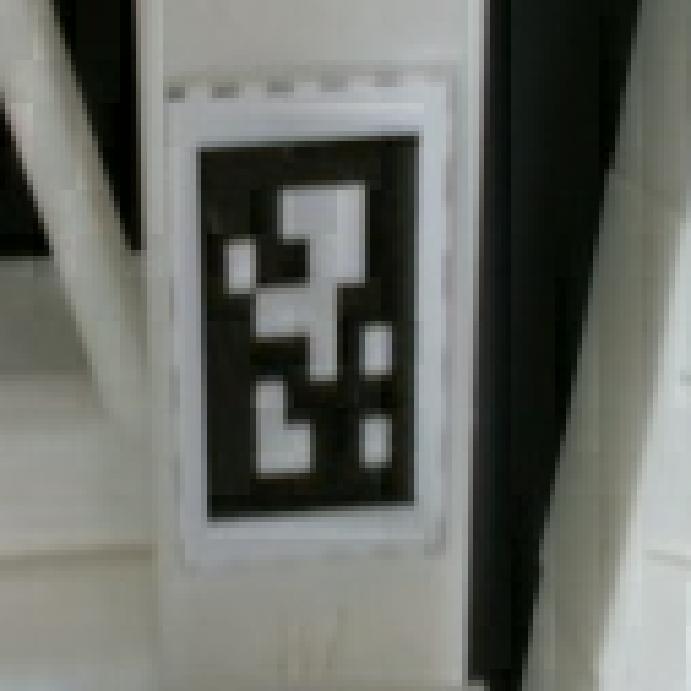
- Which is the more distant of the spot at 24,220 and the spot at 394,95? Return JSON.
- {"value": "spot at 24,220"}
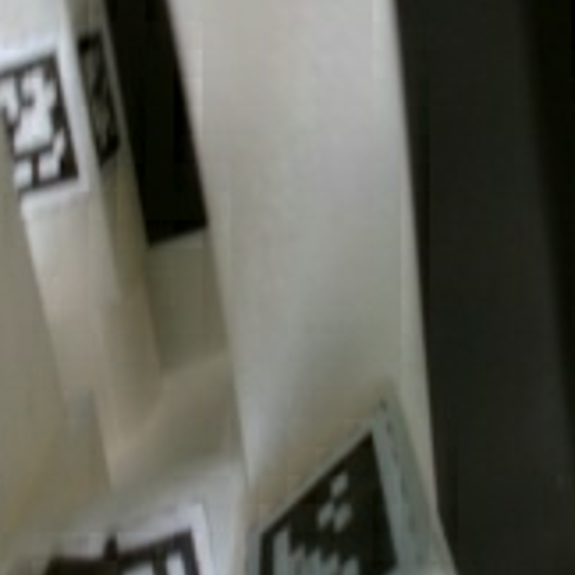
- Which is the more distant of the spot at 495,62 and the spot at 1,307? Return JSON.
- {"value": "spot at 495,62"}
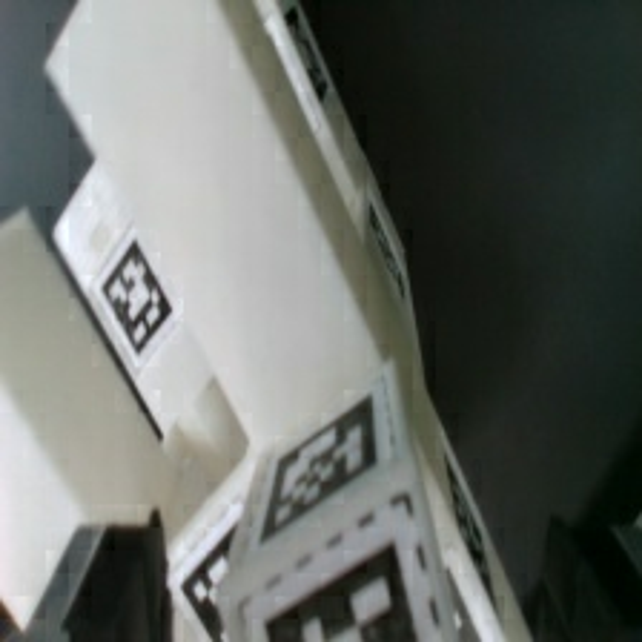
- Which is the more distant of the spot at 285,245 and the spot at 597,474? Return JSON.
- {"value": "spot at 597,474"}
